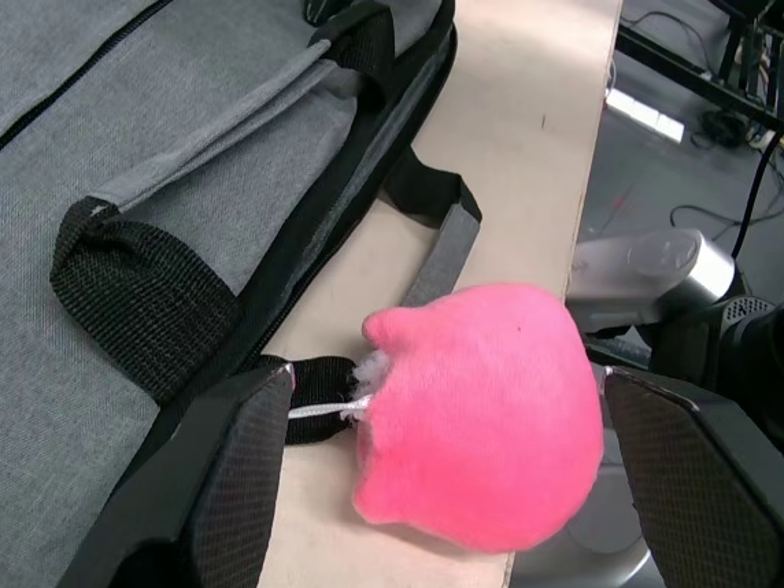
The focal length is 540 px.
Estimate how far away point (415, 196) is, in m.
0.233
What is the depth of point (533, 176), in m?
0.261
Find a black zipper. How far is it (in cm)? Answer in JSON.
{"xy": [110, 44], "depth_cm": 19.7}
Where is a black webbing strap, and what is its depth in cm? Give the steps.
Location: (155, 307)
Endpoints: (64, 217), (206, 358)
Span in the image = √((206 − 64)² + (358 − 217)²) = 200 px
Physical span ≈ 5.7 cm
Distance = focal length × physical span / span in the image = 540 × 5.7 / 200 = 15.4 cm
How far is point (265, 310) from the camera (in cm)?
17.7
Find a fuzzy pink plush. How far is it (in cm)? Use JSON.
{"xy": [481, 424], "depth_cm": 14.4}
